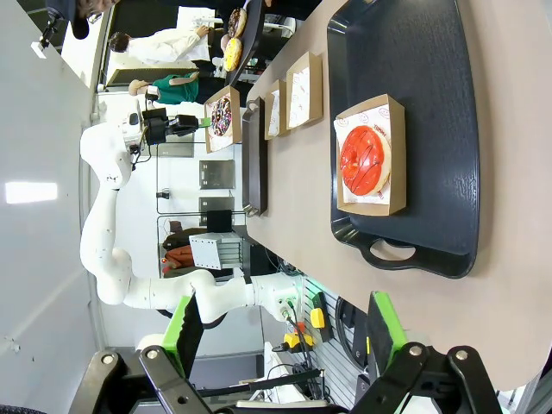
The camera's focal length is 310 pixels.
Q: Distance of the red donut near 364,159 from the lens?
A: 1.3 ft
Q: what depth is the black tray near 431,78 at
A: 1.0 ft
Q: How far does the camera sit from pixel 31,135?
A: 7.4 ft
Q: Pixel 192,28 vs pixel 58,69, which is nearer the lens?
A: pixel 192,28
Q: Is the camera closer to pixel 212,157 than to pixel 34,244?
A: no
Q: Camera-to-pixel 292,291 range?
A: 3.6 ft
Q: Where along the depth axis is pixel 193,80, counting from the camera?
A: 9.0 ft
